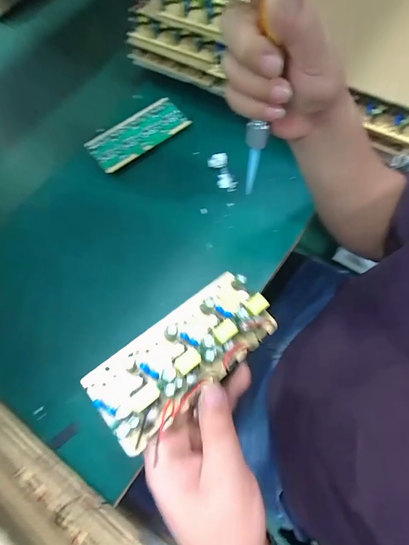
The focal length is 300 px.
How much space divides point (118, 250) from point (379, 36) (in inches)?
22.07

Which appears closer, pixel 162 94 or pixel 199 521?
pixel 199 521

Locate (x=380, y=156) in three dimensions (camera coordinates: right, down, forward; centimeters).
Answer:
(22.8, -15.1, 39.1)

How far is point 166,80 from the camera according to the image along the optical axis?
1.543 ft

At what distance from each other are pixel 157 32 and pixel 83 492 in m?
0.564

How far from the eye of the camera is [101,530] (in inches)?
10.20

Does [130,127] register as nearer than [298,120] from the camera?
No

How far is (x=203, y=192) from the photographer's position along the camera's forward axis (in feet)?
1.372

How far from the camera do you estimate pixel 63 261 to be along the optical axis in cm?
39.7

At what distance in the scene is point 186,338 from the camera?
221 mm

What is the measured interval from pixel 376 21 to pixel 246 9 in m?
0.433

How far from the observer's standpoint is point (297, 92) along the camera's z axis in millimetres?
222

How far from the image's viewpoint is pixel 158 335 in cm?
22.1

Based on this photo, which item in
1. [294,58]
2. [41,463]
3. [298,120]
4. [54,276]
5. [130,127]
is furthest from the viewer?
[130,127]

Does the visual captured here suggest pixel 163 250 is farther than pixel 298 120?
Yes

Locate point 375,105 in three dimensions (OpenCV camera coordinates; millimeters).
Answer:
(206, -202, 364)

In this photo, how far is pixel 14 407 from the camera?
0.324m

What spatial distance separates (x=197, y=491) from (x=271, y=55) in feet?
0.909

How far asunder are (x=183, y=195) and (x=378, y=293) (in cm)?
26.4

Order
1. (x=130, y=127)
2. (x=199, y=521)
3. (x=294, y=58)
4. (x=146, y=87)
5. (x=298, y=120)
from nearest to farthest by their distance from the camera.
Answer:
(x=199, y=521) → (x=294, y=58) → (x=298, y=120) → (x=130, y=127) → (x=146, y=87)

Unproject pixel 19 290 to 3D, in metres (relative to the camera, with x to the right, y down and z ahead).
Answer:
(-0.234, 0.023, 0.384)

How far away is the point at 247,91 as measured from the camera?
0.221 m

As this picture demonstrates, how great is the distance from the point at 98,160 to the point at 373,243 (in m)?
0.382
